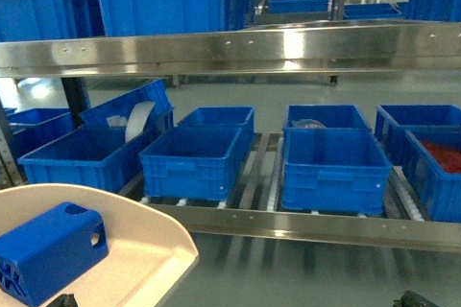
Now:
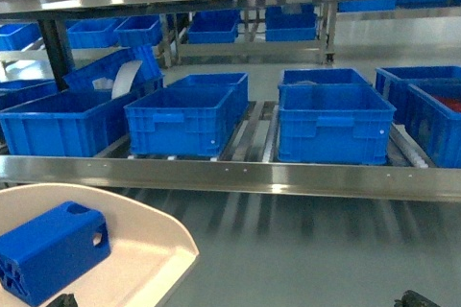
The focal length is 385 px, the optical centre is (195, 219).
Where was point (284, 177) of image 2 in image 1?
[287, 225]
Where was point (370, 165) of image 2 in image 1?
[367, 216]
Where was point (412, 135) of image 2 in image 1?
[409, 178]
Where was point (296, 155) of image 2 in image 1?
[299, 204]
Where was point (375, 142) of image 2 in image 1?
[372, 194]
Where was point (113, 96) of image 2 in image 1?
[127, 137]
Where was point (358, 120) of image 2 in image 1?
[356, 175]
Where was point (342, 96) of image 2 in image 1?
[343, 140]
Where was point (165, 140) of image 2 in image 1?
[177, 185]
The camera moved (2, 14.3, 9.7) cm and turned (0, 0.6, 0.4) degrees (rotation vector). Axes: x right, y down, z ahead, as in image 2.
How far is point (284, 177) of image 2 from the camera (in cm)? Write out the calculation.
Match in image 1: (287, 225)
Lens distortion: small
Corrected for the turn = (287, 225) rotated by (0, -0.6, -0.4) degrees = (283, 224)
Shift in y = 224 − 177 = 47 px
Pixels from centre = 224 − 219 = 5 px
Depth = (focal length × move down − pixels from centre × move ahead) / shift = (385 × 14.3 − 5 × 9.7) / 47 = (5505.5 − 48.5) / 47 = 5457 / 47 = 116.1 cm
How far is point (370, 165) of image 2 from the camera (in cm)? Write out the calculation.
Match in image 1: (367, 216)
Lens distortion: small
Corrected for the turn = (367, 216) rotated by (0, -0.6, -0.4) degrees = (362, 215)
Shift in y = 215 − 165 = 50 px
Pixels from centre = 215 − 219 = -4 px
Depth = (focal length × move down − pixels from centre × move ahead) / shift = (385 × 14.3 − (-4) × 9.7) / 50 = (5505.5 − (-38.8)) / 50 = 5544.3 / 50 = 110.9 cm
